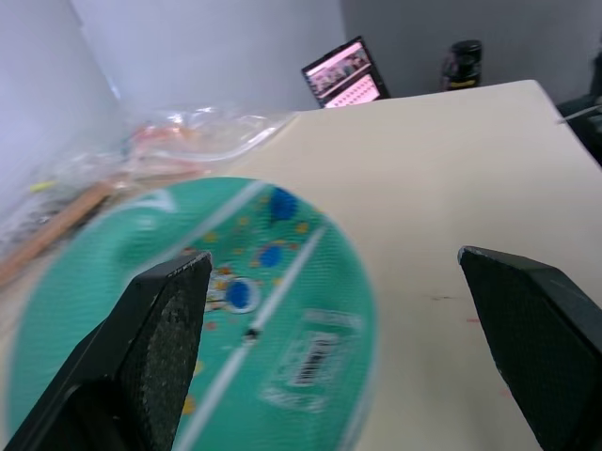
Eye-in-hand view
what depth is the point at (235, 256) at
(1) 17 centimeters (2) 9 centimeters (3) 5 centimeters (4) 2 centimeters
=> 1
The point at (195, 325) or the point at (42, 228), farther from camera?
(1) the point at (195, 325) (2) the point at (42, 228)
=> 2
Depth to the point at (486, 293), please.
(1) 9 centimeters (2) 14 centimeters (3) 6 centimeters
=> 1
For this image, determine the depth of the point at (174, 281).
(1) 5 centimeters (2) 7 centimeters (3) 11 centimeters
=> 2
